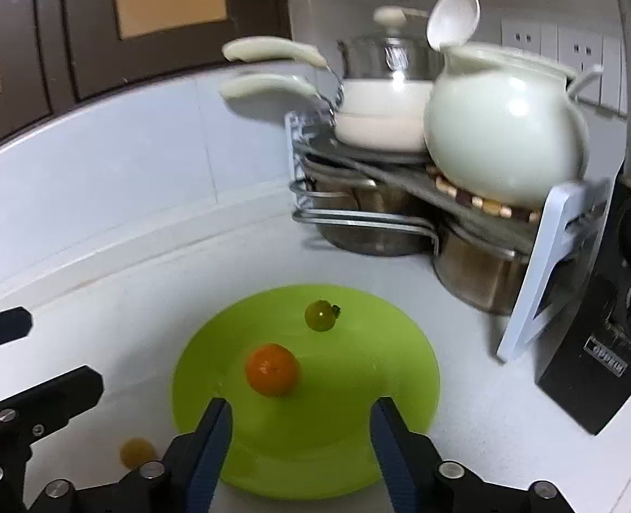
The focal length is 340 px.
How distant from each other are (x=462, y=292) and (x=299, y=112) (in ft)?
1.10

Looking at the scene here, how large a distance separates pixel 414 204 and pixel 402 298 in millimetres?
114

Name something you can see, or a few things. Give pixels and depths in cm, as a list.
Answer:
- small green tomato (321, 315): 31.5 cm
- orange citrus (273, 368): 24.0 cm
- green plate (351, 430): 22.2 cm

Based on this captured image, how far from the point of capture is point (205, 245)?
0.49 m

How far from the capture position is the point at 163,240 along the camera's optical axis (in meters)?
0.47

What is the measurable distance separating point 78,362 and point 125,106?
334mm

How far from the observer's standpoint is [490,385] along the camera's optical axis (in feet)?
0.83

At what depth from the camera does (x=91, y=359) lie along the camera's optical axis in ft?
0.98

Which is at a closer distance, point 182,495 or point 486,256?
point 182,495

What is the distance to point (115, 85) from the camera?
0.40m

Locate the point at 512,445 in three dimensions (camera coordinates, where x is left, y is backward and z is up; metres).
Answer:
(-0.157, -0.200, -0.139)

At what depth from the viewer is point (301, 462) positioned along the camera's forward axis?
19.8 cm

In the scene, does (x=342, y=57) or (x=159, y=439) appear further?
(x=342, y=57)

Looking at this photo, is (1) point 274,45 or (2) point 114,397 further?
(1) point 274,45

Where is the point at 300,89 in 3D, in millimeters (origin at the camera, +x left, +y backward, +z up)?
(17, -403, 220)

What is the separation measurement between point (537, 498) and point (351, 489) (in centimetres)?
15.2

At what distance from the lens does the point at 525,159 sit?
20.8 cm

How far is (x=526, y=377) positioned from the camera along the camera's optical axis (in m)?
0.26
